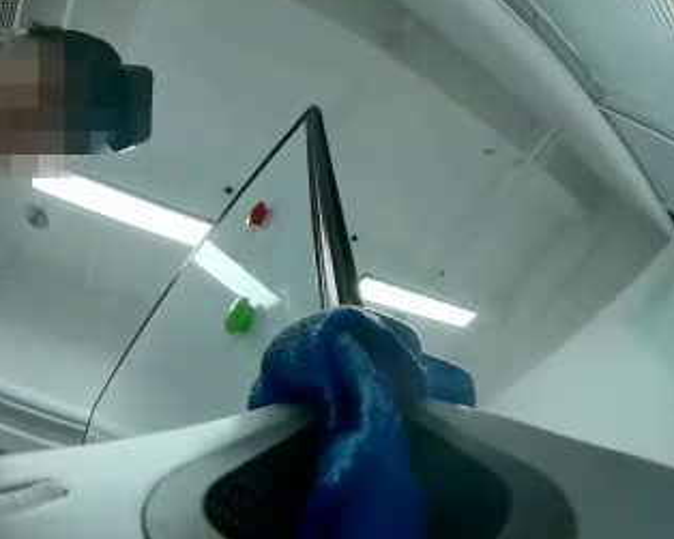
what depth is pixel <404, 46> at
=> The camera is separated from pixel <404, 46> by 64.6 in.
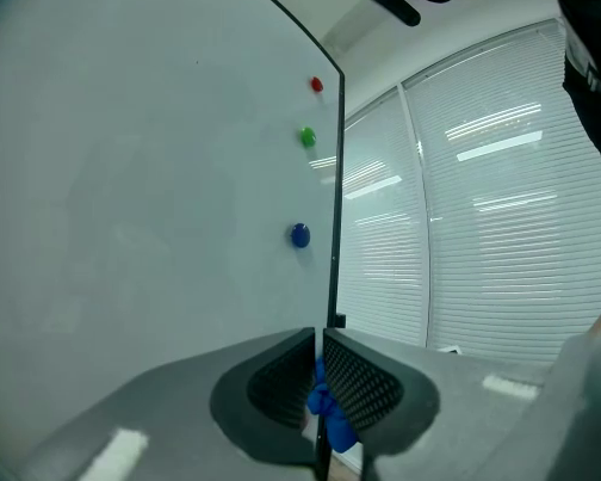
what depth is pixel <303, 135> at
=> The camera is separated from pixel <303, 135> by 9.4 in.
